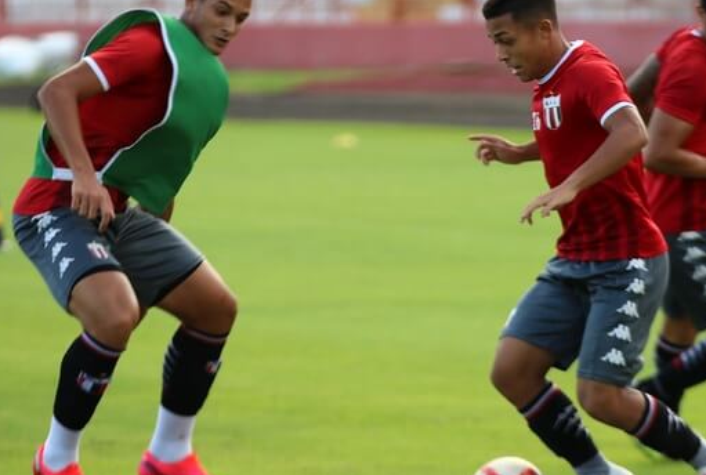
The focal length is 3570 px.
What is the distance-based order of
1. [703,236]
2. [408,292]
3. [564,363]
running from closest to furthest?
[564,363] < [703,236] < [408,292]

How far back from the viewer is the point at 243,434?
18.3 m

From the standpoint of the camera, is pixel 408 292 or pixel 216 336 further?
pixel 408 292

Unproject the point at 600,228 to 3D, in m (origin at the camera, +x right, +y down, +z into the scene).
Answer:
(0.95, -0.03, 13.76)

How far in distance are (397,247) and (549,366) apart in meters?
18.9

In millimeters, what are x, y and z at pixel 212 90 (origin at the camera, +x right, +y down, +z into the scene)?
(-587, -613, 14877)

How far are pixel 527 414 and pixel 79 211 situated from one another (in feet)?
6.34

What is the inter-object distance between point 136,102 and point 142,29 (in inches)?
11.8

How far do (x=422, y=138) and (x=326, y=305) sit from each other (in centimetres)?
3278

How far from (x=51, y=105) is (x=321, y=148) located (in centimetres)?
4154

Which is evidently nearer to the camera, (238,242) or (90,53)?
(90,53)

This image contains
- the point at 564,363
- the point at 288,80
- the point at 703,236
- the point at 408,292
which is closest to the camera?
the point at 564,363

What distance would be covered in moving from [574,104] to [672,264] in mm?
3567

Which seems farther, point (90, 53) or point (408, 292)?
point (408, 292)

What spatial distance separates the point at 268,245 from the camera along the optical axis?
33541mm

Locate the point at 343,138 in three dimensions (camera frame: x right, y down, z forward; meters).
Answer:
(-0.16, -1.63, 58.79)

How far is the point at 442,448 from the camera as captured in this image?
1749 centimetres

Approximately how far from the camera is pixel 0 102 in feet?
259

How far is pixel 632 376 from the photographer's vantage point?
13597 mm

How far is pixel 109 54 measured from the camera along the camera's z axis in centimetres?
1422

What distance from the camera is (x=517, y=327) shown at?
14.0 meters

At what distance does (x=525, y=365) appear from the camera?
1385 centimetres

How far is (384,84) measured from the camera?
76137 millimetres
